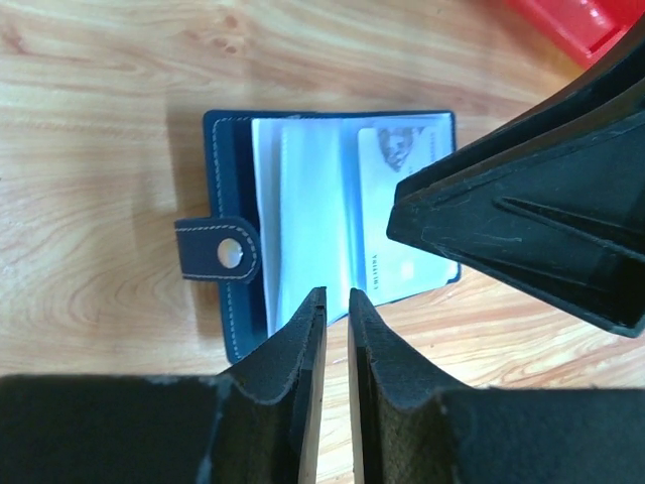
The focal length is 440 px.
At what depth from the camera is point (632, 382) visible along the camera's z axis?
0.43m

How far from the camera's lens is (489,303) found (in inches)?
11.66

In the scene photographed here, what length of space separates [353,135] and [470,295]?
144 millimetres

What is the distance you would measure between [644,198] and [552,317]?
253mm

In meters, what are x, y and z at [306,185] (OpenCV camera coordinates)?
(-0.006, -0.024, 0.185)

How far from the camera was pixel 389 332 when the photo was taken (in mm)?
104

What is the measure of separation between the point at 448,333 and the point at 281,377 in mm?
224

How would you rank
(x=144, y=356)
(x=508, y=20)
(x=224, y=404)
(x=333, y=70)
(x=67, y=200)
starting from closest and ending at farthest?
(x=224, y=404) < (x=67, y=200) < (x=144, y=356) < (x=333, y=70) < (x=508, y=20)

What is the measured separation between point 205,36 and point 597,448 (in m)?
0.19

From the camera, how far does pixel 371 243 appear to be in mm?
217

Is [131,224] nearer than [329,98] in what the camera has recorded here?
Yes

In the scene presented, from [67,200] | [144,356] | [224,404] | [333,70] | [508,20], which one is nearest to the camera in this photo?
[224,404]

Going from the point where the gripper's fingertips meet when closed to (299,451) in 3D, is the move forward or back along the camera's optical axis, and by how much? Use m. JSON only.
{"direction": "back", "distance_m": 0.095}

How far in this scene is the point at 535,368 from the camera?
0.34m

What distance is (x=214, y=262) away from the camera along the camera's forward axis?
0.481 ft

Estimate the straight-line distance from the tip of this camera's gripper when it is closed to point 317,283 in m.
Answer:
0.05

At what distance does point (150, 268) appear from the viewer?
7.12 inches

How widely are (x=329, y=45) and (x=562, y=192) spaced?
135 mm

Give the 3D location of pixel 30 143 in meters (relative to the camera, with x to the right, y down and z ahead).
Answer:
(-0.102, -0.034, 0.156)

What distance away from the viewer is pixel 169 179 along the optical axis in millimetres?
181

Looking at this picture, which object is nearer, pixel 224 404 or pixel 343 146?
pixel 224 404

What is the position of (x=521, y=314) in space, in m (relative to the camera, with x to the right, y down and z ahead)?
(0.148, 0.054, 0.317)

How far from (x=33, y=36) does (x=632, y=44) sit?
0.19 m

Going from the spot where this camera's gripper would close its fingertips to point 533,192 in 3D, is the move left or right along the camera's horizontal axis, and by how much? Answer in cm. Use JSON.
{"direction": "right", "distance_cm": 5.7}

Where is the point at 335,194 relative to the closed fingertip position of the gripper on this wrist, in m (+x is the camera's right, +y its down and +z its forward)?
(0.001, -0.040, 0.048)

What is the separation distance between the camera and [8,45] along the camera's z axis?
0.15 meters
